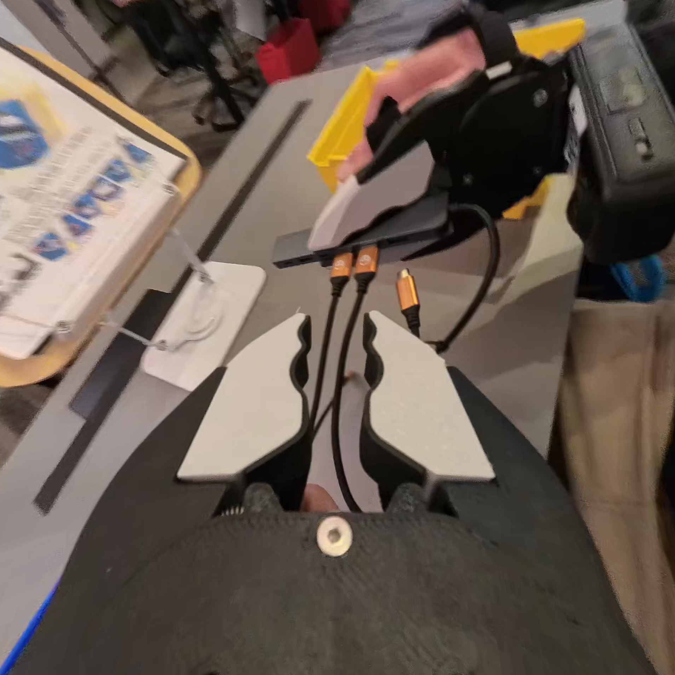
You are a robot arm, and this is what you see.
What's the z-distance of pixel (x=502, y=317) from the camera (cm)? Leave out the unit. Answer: 31.8
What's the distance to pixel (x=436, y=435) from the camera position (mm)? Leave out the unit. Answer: 71
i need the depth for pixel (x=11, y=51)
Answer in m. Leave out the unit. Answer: 0.315
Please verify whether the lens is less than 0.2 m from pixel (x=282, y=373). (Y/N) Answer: Y
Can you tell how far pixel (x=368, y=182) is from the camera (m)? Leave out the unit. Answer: 0.161
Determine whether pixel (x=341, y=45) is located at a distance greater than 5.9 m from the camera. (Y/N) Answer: N
